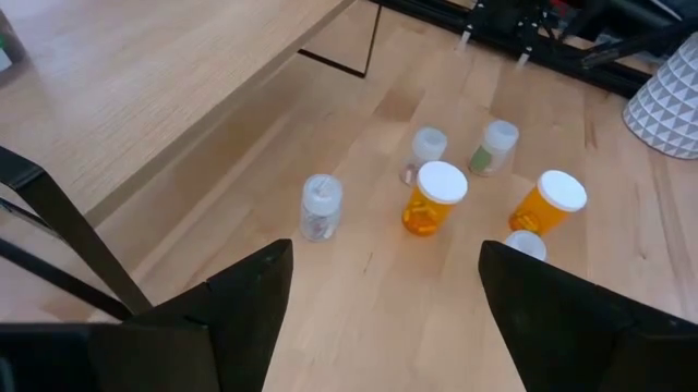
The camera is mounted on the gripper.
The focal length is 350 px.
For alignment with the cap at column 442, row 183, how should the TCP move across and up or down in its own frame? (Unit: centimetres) right 7.0 cm / down 3.9 cm
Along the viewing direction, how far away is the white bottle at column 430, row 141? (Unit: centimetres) 35.7 cm
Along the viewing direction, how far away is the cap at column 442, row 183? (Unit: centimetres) 31.5 cm
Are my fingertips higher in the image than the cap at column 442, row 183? no
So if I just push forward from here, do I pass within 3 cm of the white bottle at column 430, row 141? no
